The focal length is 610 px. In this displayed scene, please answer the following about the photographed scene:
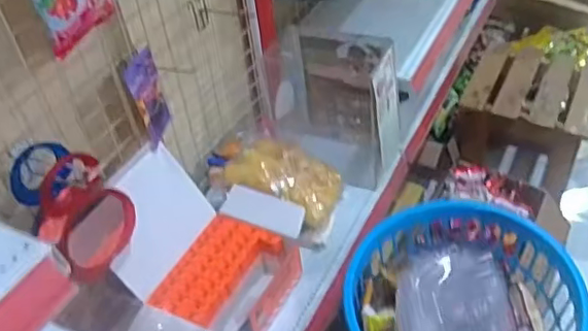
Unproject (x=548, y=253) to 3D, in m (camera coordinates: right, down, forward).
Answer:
(0.479, 0.165, 1.118)

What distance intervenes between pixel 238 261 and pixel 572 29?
169.4 centimetres

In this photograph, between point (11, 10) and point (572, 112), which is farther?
point (572, 112)

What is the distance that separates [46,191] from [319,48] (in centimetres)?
70.0

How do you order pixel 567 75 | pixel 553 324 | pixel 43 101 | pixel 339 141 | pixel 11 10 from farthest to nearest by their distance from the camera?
pixel 567 75 > pixel 339 141 > pixel 553 324 > pixel 43 101 > pixel 11 10

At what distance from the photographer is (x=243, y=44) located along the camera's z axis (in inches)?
57.33

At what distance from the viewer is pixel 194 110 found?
4.401ft

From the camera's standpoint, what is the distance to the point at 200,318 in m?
1.099

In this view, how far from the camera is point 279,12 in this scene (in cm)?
141.8

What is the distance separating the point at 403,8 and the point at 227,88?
459 millimetres

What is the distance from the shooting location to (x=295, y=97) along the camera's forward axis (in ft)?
4.844

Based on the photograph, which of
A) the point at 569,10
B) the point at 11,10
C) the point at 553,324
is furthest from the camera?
the point at 569,10

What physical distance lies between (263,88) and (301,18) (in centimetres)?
21.2

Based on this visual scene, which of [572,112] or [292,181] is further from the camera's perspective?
[572,112]

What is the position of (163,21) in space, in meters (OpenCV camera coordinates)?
(-0.246, -0.273, 1.176)

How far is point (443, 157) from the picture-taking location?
1737 millimetres

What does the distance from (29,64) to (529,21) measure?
191.2 centimetres

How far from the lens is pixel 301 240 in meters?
1.248

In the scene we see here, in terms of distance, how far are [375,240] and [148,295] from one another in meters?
0.451

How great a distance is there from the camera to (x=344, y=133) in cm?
148.9

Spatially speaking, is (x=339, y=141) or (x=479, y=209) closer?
(x=479, y=209)

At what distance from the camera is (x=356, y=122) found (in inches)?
56.75

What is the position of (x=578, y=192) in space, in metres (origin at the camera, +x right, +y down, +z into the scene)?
(0.955, 0.090, 1.994)
